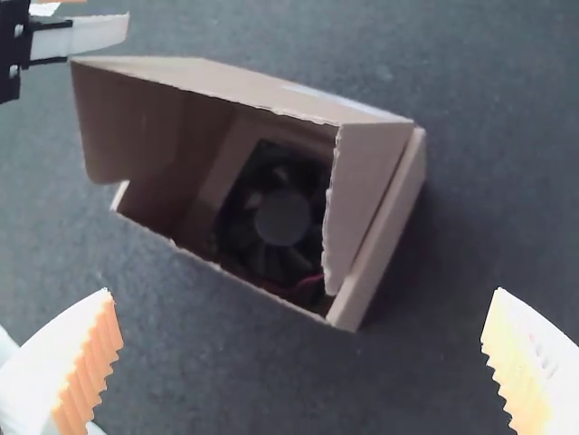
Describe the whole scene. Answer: A brown cardboard box lies on a dark, speckled surface with its flaps raised, and a black fan with a red wire is inside it. Pale, ridged gripper fingers show at the lower left and right edges. Part of a black device with a whitish tip is visible at the upper left.
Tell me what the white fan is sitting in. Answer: A box, but the fan is black, not white.
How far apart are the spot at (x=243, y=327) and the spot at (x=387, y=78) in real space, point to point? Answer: It's about 23.3 centimeters.
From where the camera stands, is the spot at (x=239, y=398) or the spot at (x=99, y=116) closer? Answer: The spot at (x=99, y=116), by the look of it.
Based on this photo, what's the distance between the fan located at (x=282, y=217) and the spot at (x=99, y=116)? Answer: That's roughly 14.9 centimeters.
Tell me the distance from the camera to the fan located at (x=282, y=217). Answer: Its depth is about 35.5 centimeters.
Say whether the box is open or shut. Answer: The box is open.
